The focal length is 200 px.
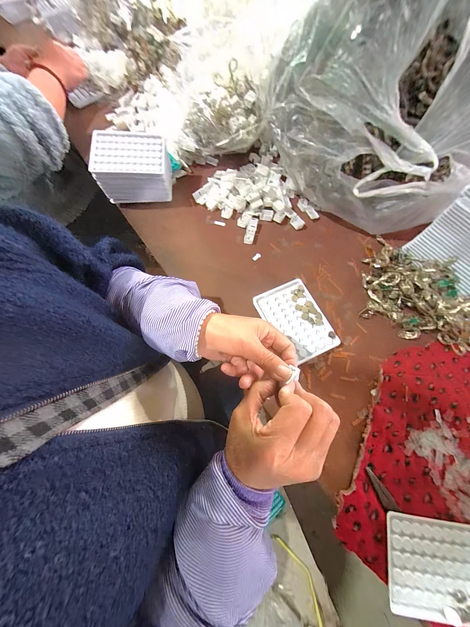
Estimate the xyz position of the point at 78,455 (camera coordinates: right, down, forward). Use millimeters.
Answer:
(-133, 120, 172)

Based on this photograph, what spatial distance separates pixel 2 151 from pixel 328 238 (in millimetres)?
716

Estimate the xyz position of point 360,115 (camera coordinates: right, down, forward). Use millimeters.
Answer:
(184, -290, 297)

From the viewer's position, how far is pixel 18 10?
0.847 meters

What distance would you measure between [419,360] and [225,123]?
0.552 meters

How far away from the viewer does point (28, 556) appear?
12.6 centimetres

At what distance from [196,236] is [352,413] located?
422 millimetres

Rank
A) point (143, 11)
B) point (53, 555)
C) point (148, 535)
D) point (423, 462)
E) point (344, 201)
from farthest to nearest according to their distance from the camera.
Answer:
1. point (143, 11)
2. point (344, 201)
3. point (423, 462)
4. point (148, 535)
5. point (53, 555)

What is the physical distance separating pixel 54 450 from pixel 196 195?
1.506ft

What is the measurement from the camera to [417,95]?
31.2cm

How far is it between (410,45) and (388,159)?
124mm

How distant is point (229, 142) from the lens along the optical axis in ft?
1.403

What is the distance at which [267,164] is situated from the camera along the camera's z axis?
17.45 inches

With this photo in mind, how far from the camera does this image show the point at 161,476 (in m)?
0.207

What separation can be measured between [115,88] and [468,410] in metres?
1.108

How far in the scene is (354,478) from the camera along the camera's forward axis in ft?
0.891

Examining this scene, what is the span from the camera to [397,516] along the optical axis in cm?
24.3

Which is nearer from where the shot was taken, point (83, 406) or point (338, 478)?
point (83, 406)

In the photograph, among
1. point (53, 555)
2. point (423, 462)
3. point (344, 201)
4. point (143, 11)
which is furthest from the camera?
point (143, 11)

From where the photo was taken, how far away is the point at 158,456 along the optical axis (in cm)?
22.1

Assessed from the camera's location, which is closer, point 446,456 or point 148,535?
point 148,535

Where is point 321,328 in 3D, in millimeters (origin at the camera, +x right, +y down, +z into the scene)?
(142, 25, 335)
